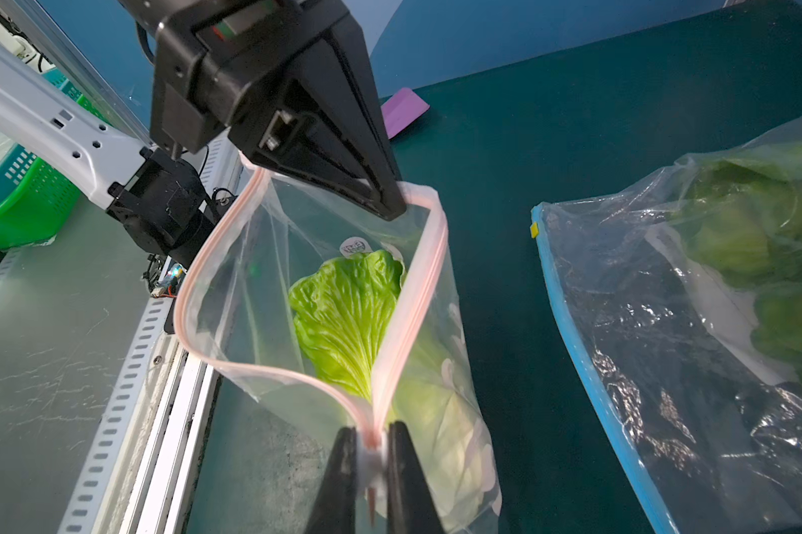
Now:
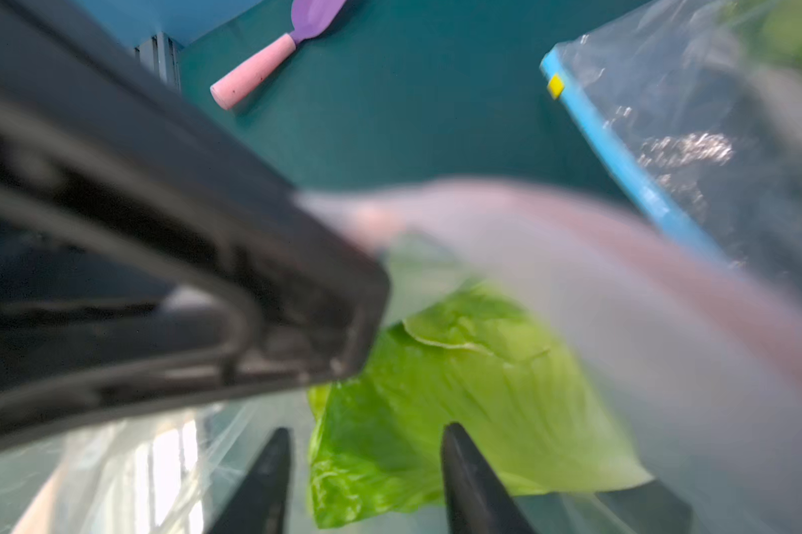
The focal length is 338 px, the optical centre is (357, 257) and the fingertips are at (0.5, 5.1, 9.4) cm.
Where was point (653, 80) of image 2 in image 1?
[595, 248]
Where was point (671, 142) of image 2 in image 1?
[591, 296]
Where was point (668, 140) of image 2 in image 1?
[589, 293]
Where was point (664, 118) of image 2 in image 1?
[596, 277]
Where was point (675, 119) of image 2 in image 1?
[600, 280]
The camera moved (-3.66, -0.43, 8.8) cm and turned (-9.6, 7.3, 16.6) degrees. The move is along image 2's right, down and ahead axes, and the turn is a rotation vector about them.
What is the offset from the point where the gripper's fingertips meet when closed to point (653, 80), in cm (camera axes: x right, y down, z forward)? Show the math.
Match in image 1: (595, 248)
Lens distortion: small
Without the rotation = (595, 248) rotated by (9.6, -7.3, -16.6) degrees = (523, 135)
Parallax in x = 523 - 653 = -130 px
Pixels from centre = 523 - 357 = 166 px
Depth = (focal length * move right - pixels from centre * move ahead) / parallax = (338 * (-3.66) - 166 * 8.8) / (-130) = (-1237.08 - 1460.8) / (-130) = -2697.88 / (-130) = 20.8 cm
Right of the camera ≈ 18.3 cm
Down from the camera ≈ -10.2 cm
From the fingertips = (right, down, depth) - fingertips = (18.3, -10.2, 20.8) - (0.5, 5.1, 9.4) = (17.8, -15.3, 11.4) cm
Would the fingertips close on that exact spot? no
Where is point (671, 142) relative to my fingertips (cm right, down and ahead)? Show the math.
Match in image 1: (591, 296)
Lens distortion: small
Without the rotation = (591, 296) rotated by (9.6, -7.3, -16.6) degrees = (528, 181)
Parallax in x = 528 - 671 = -143 px
Pixels from centre = 528 - 357 = 171 px
Depth = (focal length * move right - pixels from centre * move ahead) / parallax = (338 * (-3.66) - 171 * 8.8) / (-143) = (-1237.08 - 1504.8) / (-143) = -2741.88 / (-143) = 19.2 cm
Right of the camera ≈ 17.9 cm
Down from the camera ≈ -6.1 cm
From the fingertips = (right, down, depth) - fingertips = (17.9, -6.1, 19.2) - (0.5, 5.1, 9.4) = (17.4, -11.2, 9.8) cm
Would the fingertips close on that exact spot? no
